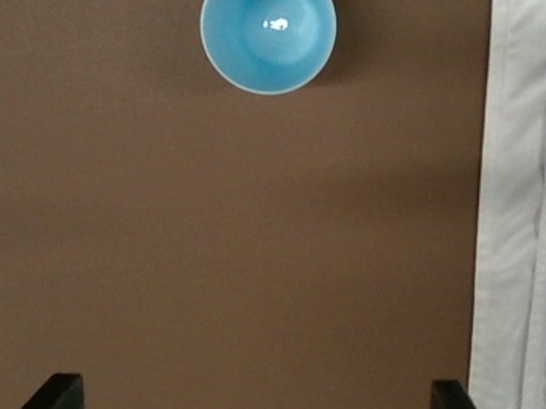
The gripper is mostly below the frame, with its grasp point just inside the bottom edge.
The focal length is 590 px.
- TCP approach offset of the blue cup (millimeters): 251
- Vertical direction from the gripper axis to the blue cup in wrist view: up
